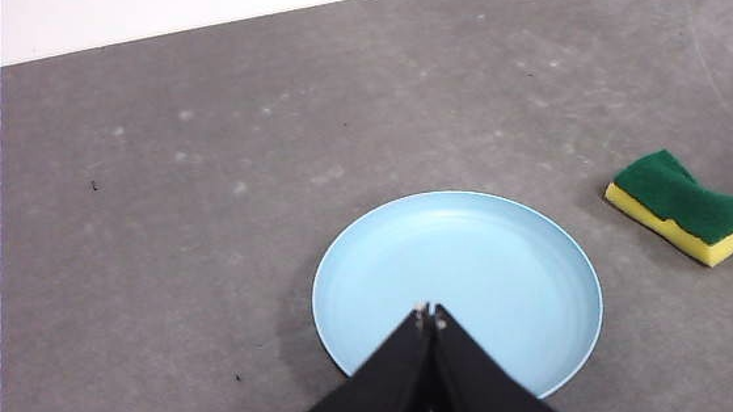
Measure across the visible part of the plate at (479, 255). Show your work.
Physical span ≈ 20.0 cm
Edges: (318, 271), (601, 306)
Apparent span = √((601 - 318)² + (306 - 271)²) = 285 px
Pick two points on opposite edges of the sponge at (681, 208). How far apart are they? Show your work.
Physical span ≈ 5.2 cm
Edges: (666, 237), (697, 181)
Apparent span = √((697 - 666)² + (237 - 181)²) = 64 px
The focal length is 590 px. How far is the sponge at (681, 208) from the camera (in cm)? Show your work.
Distance = focal length × physical span / apparent span = 590 × 5.2 / 64 = 47.9 cm
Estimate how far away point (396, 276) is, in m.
0.446
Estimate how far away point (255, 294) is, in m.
0.442
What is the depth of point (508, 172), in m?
0.549
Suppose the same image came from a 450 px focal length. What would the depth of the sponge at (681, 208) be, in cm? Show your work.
Distance = focal length × physical span / apparent span = 450 × 5.2 / 64 = 36.6 cm
